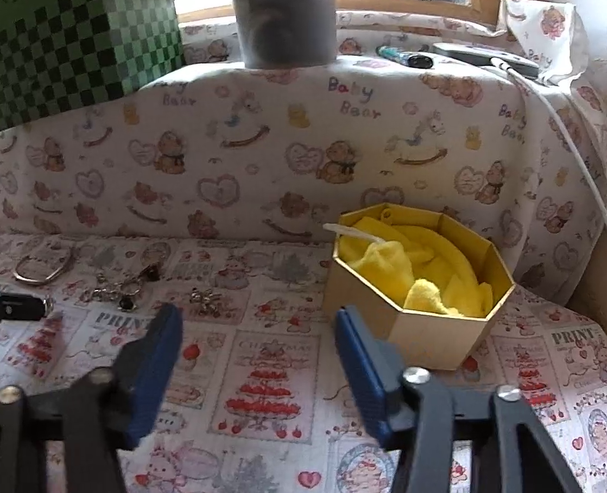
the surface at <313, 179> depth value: 25.6 centimetres
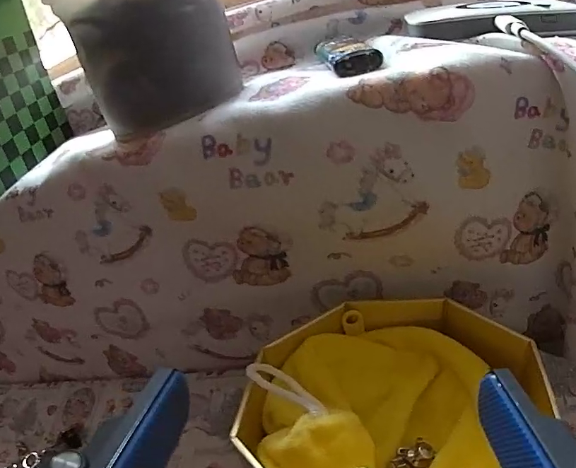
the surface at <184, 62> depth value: 19.3 centimetres
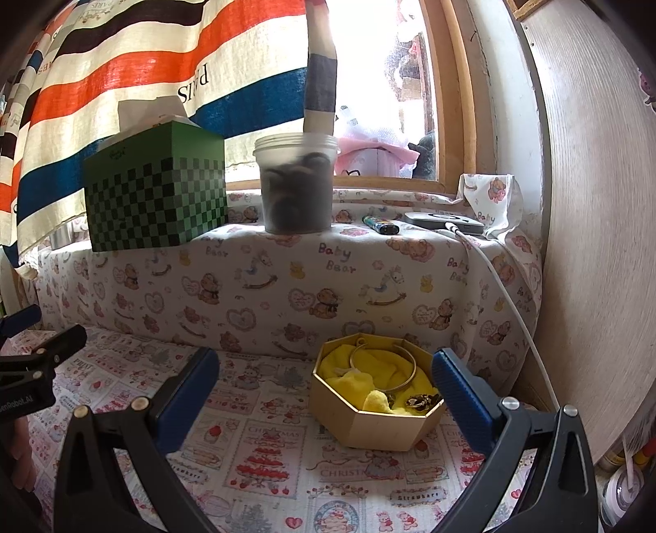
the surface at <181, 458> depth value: 13.8 centimetres
